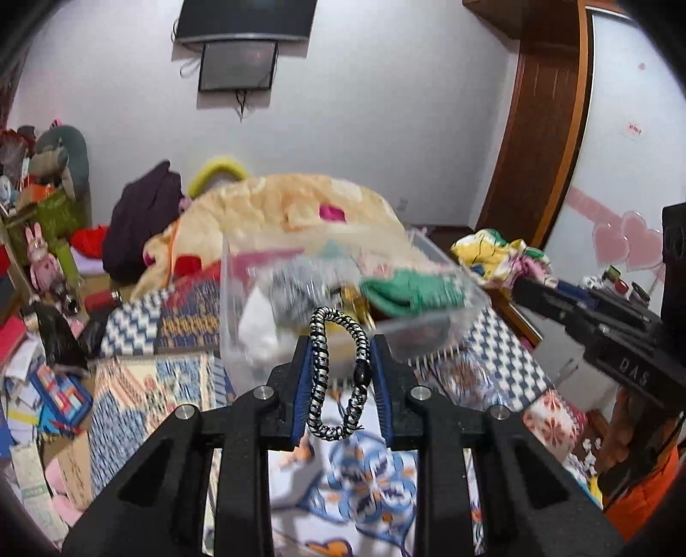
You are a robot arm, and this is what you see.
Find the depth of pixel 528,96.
137.4 cm
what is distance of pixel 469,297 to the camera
27.2 cm
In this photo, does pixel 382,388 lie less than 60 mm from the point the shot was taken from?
no
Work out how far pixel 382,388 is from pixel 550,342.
105.1 cm
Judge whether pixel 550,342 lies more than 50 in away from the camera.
no
